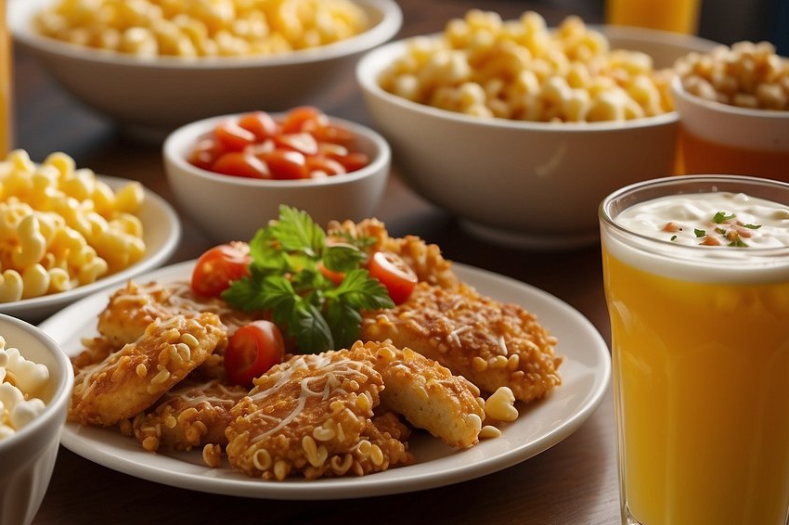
Question: What size is the white ceramic bowl at <194, 76> along its longest edge (cm)? Roughly is fine.
Answer: About 24 centimeters

Question: What's the depth of the small white bowl of tomato at <275, 170> in this frame (cm)? Roughly is fine.
Answer: About 105 centimeters

Question: Find which of the large bowl of macaroni at <197, 36> and the white plate of pasta at <428, 451> lies farther from the camera.
Answer: The large bowl of macaroni

